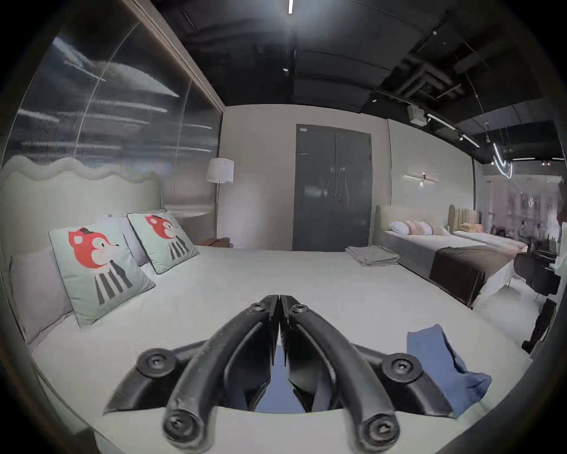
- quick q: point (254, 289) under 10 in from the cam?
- no
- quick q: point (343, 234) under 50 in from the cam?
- no
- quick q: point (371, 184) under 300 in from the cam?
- yes
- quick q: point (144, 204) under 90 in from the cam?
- yes
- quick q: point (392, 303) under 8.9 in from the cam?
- no
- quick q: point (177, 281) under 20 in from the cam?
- no
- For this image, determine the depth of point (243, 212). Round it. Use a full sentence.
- Seen from the camera, point (243, 212) lies at a depth of 111 in.
